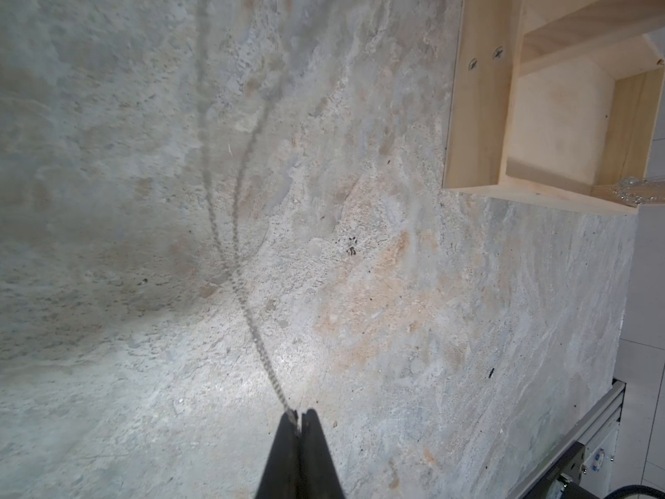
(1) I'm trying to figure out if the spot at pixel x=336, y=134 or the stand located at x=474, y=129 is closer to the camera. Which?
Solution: The spot at pixel x=336, y=134 is nearer.
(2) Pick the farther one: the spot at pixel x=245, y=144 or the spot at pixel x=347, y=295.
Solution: The spot at pixel x=347, y=295, it's more distant.
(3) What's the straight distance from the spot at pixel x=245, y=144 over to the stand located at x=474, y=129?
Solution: It's about 157 mm.
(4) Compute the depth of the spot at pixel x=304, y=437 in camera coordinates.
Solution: Somewhere near 75 mm.
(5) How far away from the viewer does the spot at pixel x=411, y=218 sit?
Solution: Close to 207 mm.
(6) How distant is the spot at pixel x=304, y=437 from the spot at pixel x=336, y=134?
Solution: Approximately 140 mm.
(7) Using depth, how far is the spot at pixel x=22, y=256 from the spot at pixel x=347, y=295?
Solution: Roughly 153 mm in a straight line.
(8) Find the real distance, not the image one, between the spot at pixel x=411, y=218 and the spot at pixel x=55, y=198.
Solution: Somewhere around 195 mm.
